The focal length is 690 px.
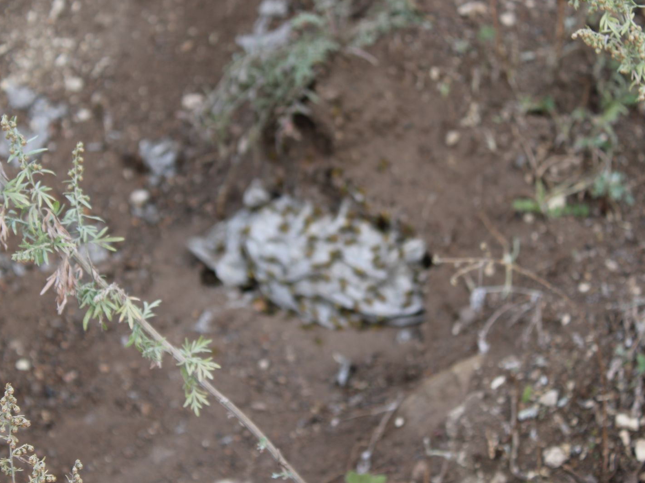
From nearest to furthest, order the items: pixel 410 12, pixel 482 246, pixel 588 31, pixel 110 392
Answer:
1. pixel 588 31
2. pixel 482 246
3. pixel 110 392
4. pixel 410 12

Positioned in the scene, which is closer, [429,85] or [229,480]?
[229,480]

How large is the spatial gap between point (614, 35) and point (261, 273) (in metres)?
1.87

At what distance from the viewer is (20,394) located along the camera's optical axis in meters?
2.63

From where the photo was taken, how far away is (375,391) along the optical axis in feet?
8.93

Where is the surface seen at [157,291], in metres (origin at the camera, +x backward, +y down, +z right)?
(-3.03, 0.22, -0.73)

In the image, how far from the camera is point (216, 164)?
334 centimetres

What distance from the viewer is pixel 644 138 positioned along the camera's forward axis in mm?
3058

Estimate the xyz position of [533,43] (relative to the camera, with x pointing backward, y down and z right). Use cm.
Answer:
(-327, -92, 98)

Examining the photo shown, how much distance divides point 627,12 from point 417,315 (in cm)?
167

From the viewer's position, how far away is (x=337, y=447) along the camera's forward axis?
2.53m

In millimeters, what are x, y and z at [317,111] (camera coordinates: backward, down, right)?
(-2977, -557, -21)

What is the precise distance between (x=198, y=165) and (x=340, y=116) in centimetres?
78

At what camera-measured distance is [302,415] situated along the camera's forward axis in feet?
8.81

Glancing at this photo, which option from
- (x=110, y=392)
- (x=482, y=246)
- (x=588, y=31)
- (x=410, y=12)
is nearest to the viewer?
(x=588, y=31)

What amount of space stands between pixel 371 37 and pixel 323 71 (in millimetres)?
270

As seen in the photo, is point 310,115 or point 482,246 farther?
point 310,115

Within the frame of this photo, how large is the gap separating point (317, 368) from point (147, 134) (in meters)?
1.46

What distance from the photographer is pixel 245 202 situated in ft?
10.4

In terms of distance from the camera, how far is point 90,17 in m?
3.63

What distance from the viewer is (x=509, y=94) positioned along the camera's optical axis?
3162mm

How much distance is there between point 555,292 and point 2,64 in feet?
9.54
